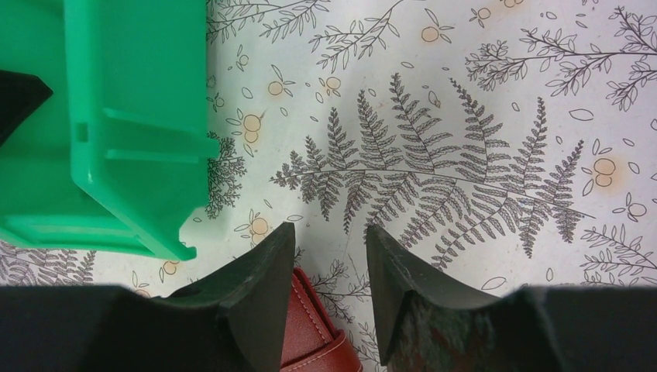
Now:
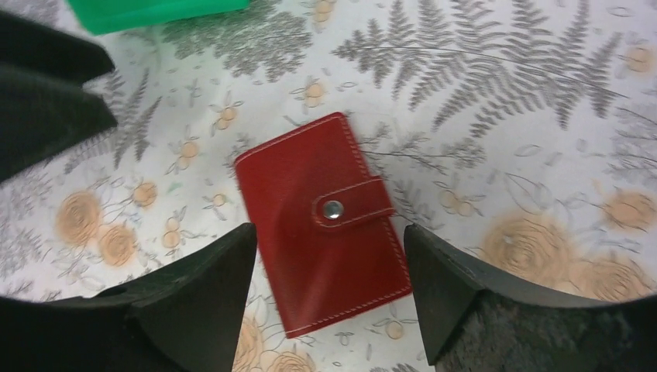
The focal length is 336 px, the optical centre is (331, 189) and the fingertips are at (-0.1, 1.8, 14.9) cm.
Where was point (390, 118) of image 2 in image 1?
[344, 255]
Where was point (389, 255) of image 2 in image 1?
out of view
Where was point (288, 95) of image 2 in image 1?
[233, 233]
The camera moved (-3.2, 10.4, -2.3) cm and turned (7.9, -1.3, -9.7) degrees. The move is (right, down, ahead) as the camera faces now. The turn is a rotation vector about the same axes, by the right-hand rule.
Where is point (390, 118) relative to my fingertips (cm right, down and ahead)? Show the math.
Same point in image 1: (344, 255)
Lens distortion: small
Without the rotation = (344, 255) rotated by (-7.9, 1.3, 9.7) degrees = (336, 307)
Disparity in y = 307 - 118 = 189 px
Pixels from centre = 307 - 189 = 118 px
Depth = (focal length · move down - pixels from centre · move ahead) / disparity = (336 · 10.4 - 118 · (-2.3)) / 189 = (3494.4 - (-271.4)) / 189 = 3765.8 / 189 = 19.9 cm
Right of the camera = (x - centre x) · depth / focal length = (390 - 331) · 19.9 / 336 = 3.5 cm
Down from the camera = (y - centre y) · depth / focal length = (118 - 189) · 19.9 / 336 = -4.2 cm
From the fingertips = (right, down, depth) - fingertips = (3.5, -4.2, 19.9) - (-0.1, 1.8, 14.9) = (3.6, -6.0, 5.0) cm
Between the fingers? no
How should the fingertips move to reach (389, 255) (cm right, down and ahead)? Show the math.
Same point in image 1: out of view, so can't triangulate
Depth by eye ≈ 16.8 cm
Right of the camera = (x - centre x) · depth / focal length = (389 - 331) · 16.8 / 336 = 2.9 cm
Down from the camera = (y - centre y) · depth / focal length = (255 - 189) · 16.8 / 336 = 3.3 cm
From the fingertips = (right, down, depth) - fingertips = (2.9, 3.3, 16.8) - (-0.1, 1.8, 14.9) = (3.0, 1.5, 1.9) cm
Between the fingers? no
